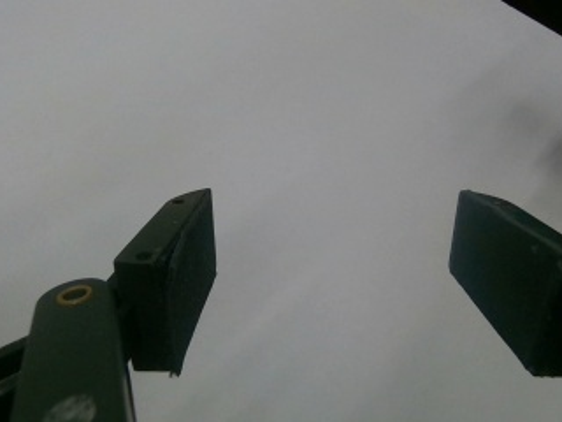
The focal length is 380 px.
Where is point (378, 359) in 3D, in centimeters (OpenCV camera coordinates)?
(4.8, 7.3, 18.5)

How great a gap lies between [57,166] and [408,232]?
0.205 metres

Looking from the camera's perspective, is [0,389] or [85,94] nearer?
[0,389]

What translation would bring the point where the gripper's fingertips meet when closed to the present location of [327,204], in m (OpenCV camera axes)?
(0.014, -0.010, 0.119)

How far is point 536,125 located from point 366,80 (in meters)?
0.158

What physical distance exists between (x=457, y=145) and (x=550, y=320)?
0.244 m

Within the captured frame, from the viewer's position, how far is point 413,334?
0.196m

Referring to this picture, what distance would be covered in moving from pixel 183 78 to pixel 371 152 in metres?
0.140

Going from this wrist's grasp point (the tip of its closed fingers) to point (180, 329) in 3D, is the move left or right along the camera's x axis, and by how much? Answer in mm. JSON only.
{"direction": "left", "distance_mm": 35}

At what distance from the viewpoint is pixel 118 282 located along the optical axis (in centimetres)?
7.2

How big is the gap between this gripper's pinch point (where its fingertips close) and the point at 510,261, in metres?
0.047

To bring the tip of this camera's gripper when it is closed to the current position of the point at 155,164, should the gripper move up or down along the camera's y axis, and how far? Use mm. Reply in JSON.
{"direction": "up", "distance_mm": 33}

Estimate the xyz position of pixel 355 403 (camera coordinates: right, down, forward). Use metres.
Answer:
(0.034, 0.088, 0.172)

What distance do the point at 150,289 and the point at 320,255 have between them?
0.485 ft

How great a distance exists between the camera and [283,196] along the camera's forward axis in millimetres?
228

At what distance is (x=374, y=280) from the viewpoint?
20.9 centimetres

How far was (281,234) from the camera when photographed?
0.213m

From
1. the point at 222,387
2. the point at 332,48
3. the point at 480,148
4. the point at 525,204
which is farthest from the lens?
the point at 332,48

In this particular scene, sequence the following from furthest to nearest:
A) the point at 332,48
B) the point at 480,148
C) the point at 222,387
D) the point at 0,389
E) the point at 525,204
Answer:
the point at 332,48 > the point at 480,148 > the point at 525,204 > the point at 222,387 > the point at 0,389

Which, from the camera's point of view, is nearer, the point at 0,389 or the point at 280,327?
the point at 0,389

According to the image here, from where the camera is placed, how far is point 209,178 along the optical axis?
225 millimetres

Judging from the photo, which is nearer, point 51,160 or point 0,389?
point 0,389

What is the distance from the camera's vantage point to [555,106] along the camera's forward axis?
345 mm

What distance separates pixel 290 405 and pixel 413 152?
19.1 centimetres

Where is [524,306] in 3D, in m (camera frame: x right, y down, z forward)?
(0.051, 0.020, 0.077)

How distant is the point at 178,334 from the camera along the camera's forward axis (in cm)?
7.8

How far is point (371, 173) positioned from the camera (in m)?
0.253
